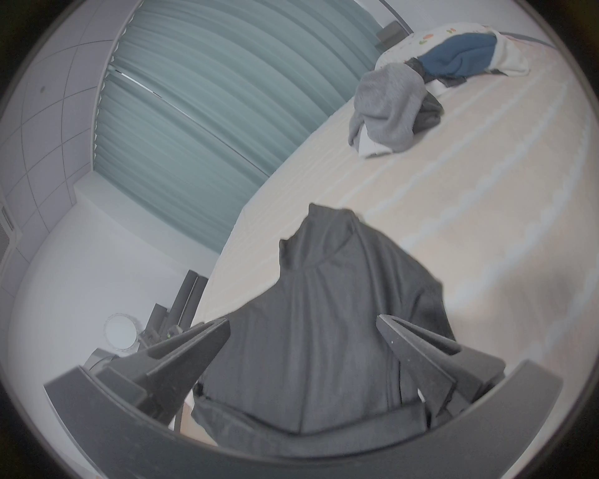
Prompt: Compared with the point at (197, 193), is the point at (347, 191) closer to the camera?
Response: Yes

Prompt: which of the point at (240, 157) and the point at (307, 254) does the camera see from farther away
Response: point at (240, 157)

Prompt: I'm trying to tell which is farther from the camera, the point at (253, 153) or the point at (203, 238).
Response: point at (203, 238)

